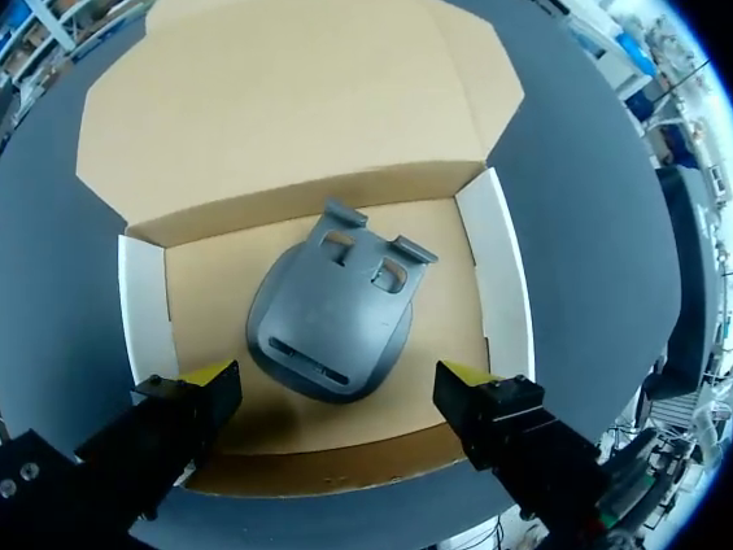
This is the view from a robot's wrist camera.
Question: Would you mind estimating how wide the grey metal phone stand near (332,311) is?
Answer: 8.8 cm.

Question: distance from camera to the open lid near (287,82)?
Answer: 10.9 cm.

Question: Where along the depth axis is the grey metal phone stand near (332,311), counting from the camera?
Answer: 13.4 cm.

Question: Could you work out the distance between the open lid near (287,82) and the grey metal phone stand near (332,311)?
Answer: 11.7 cm.

